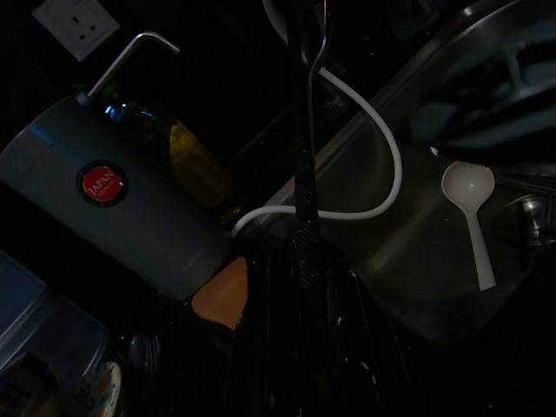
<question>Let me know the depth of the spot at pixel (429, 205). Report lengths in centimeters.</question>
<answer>It's about 57.9 centimeters away.</answer>
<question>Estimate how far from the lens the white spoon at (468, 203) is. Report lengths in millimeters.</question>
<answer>I'd estimate 542 millimeters.</answer>
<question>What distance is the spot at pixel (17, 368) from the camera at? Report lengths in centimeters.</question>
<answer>It's roughly 28.8 centimeters from the lens.</answer>
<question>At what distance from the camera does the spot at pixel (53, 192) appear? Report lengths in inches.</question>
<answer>Looks like 13.6 inches.</answer>
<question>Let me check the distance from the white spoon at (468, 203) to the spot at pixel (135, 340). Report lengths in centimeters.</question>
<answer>It comes to 51.1 centimeters.</answer>
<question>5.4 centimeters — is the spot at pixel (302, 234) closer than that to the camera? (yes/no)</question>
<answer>no</answer>
